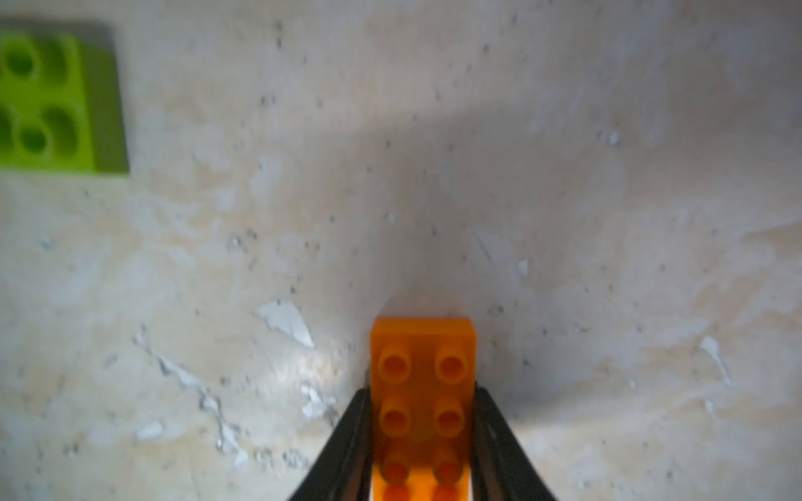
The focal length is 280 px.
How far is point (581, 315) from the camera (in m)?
0.09
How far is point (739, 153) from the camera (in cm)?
8.3
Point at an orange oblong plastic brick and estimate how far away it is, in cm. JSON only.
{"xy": [421, 350], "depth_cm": 7.9}
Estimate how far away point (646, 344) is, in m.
0.09
